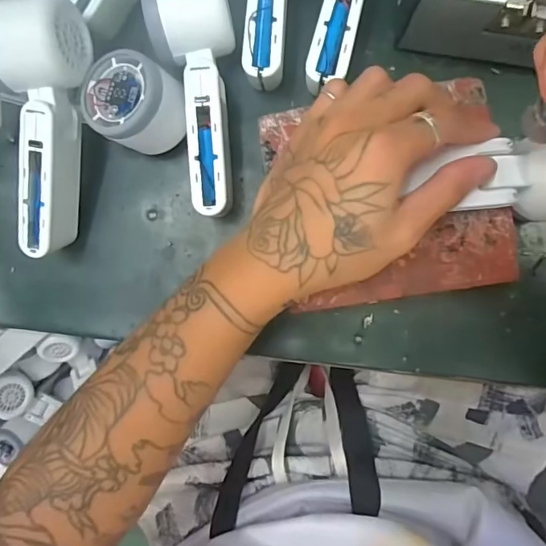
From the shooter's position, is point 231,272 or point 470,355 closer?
point 231,272

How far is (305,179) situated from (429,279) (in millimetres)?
109

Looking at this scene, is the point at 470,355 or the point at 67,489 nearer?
the point at 67,489

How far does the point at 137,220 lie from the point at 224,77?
0.123 metres

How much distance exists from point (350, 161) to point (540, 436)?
0.387m

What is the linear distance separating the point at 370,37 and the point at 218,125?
0.447 ft

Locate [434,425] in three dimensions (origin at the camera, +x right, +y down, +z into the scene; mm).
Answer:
(156, 146, 492)

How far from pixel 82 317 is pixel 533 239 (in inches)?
12.95

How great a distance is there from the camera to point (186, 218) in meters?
0.350

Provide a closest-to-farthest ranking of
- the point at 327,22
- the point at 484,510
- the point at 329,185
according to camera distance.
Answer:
the point at 329,185, the point at 327,22, the point at 484,510

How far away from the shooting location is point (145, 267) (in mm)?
352

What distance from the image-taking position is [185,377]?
267 mm

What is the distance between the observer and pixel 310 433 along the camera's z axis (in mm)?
502

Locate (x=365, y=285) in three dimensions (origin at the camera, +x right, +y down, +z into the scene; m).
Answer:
(0.057, 0.006, 0.301)

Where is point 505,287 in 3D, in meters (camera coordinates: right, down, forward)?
(0.158, 0.009, 0.336)

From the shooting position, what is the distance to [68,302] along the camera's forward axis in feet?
1.172

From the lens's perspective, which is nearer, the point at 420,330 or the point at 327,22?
the point at 327,22

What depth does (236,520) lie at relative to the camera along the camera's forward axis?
43.3 cm

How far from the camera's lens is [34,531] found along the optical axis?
271 mm

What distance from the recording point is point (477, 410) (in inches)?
18.98

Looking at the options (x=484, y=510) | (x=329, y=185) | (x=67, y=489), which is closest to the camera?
(x=329, y=185)

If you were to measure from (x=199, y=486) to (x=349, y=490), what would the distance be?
5.80 inches

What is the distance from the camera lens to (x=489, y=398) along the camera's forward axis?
0.479 meters
